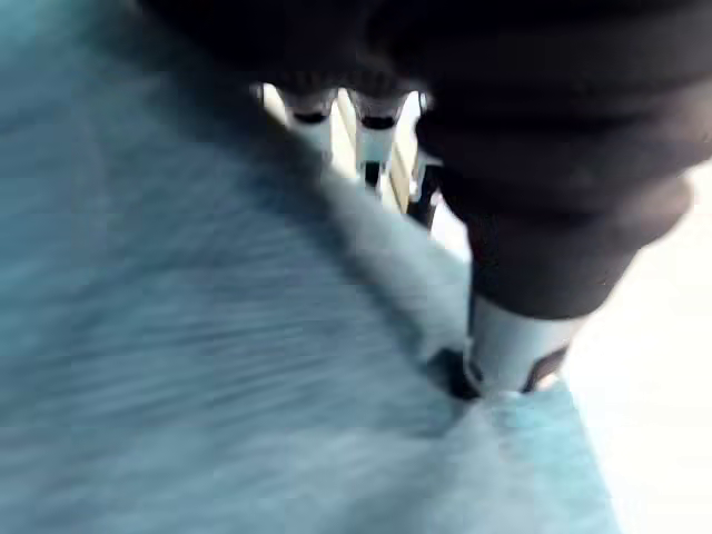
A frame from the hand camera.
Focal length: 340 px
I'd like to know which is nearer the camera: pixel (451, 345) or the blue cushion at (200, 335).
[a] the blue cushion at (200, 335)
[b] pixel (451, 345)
a

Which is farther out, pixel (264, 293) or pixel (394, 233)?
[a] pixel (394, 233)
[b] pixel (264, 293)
a

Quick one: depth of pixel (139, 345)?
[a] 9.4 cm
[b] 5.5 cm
b

